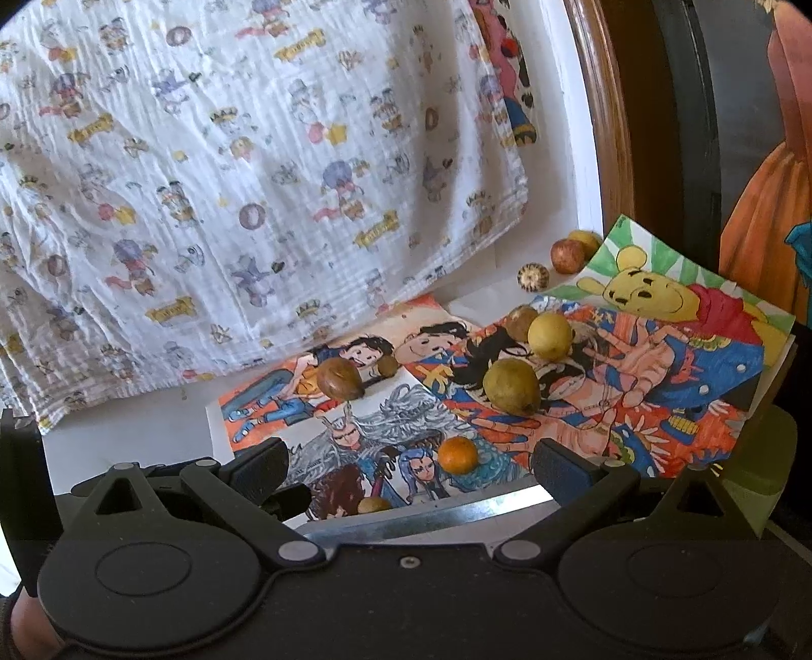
Assuming identical actual sizes, which would cover more pixels: the green-yellow pear-shaped fruit located at (511, 384) or the brown round fruit located at (568, 253)?

The green-yellow pear-shaped fruit.

Sweeping your eyes left to right across the picture, which one do you see second, the large brown oval fruit located at (336, 374) or the brown round fruit located at (568, 253)?

The brown round fruit.

Sweeping across the image from its right edge, which of the orange fruit located at (458, 457) or the large brown oval fruit located at (336, 374) would the gripper draw level with first?

The orange fruit.

